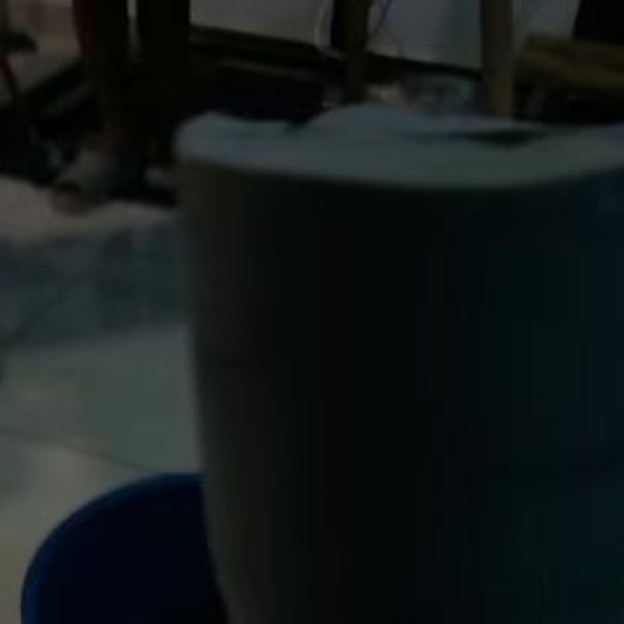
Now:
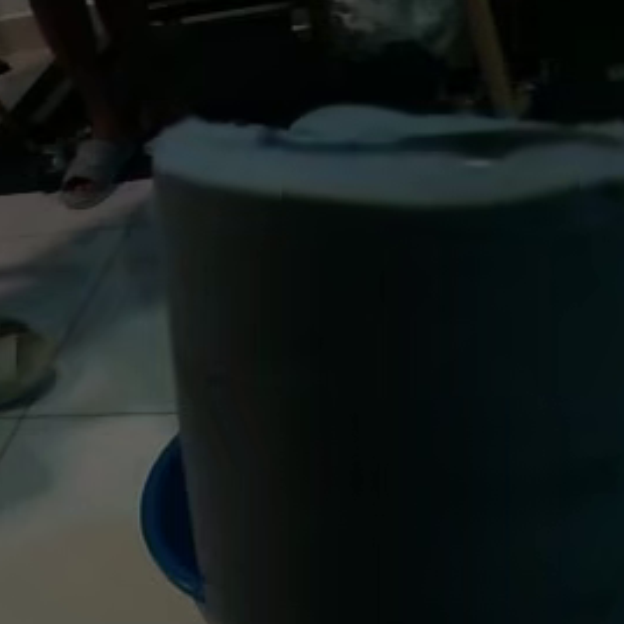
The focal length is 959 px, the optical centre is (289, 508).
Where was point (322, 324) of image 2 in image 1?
on the gripper
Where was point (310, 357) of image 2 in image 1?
on the gripper
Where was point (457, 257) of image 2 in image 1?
on the gripper
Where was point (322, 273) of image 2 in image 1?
on the gripper
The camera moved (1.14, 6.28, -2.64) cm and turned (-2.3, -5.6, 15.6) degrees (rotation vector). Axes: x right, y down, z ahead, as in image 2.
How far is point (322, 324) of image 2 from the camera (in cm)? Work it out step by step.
In image 1: it moves with the camera, so can't triangulate
Depth by eye ≈ 6.0 cm
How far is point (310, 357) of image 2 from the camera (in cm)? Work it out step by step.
In image 1: it moves with the camera, so can't triangulate
Depth by eye ≈ 6.1 cm
